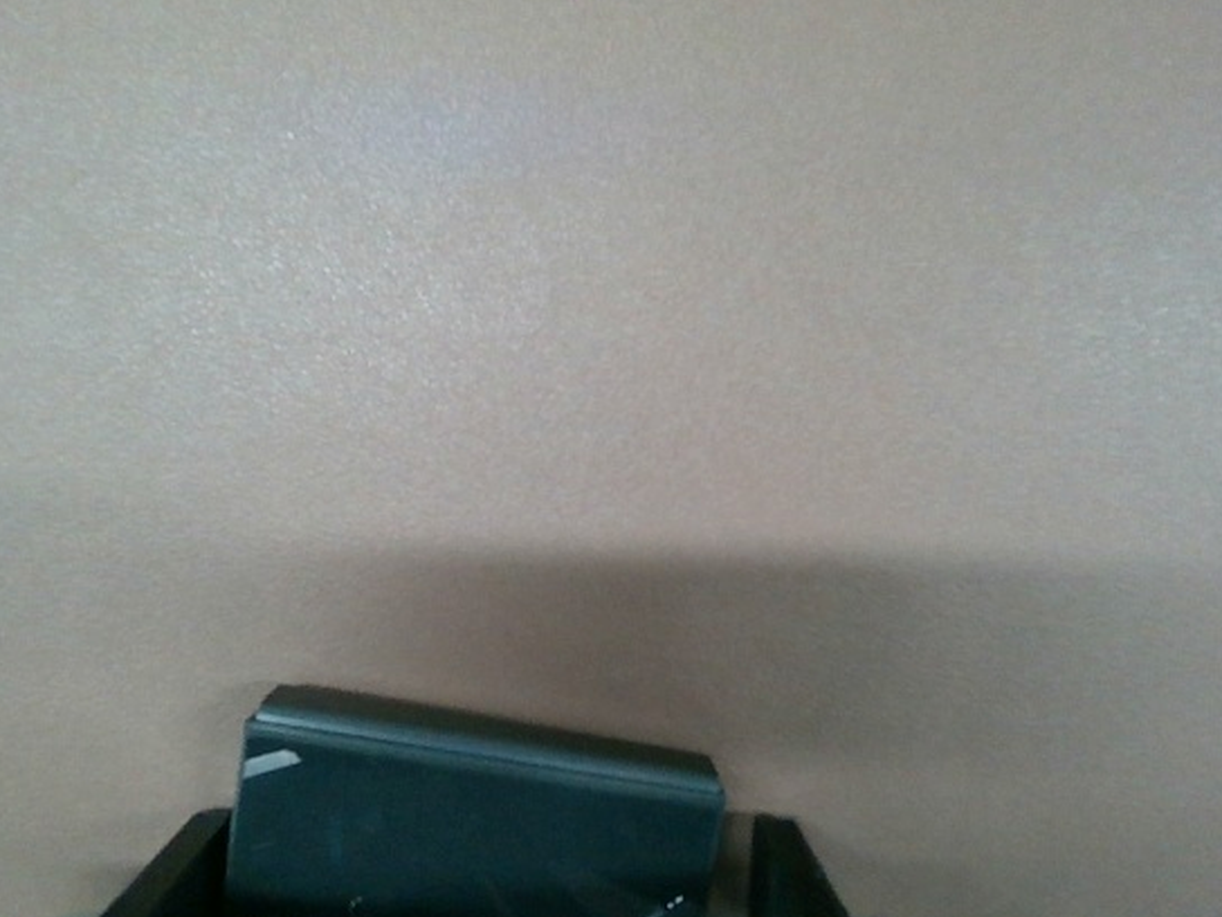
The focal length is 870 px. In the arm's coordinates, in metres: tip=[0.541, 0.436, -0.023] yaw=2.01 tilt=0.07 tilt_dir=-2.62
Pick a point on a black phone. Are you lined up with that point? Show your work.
Black phone: pixel (470, 877)
Going straight down, the gripper lands at: (505, 839)
Offset right in the image ≈ -0.003 m
Offset up in the image ≈ 0.009 m, ignoring height (the point only appears below the landing spot because of the viewpoint)
Image right, in the arm's axes = (cos(yaw), sin(yaw)) = (cos(2.01), sin(2.01)) = (-0.425, 0.905)
Image up, in the arm's axes = (-sin(yaw), cos(yaw)) = (-0.905, -0.425)
Move = offset right · image right + offset up · image up = -0.003 · (-0.425, 0.905) + 0.009 · (-0.905, -0.425) = (-0.007, -0.007) m
Target = tip + move = (0.541, 0.436) + (-0.007, -0.007) = (0.534, 0.429) m
Length of the move = √((-0.007)² + (-0.007)²) = 0.010 m
Lined up (within 0.02 m)? 0.010 < 0.02, so yes
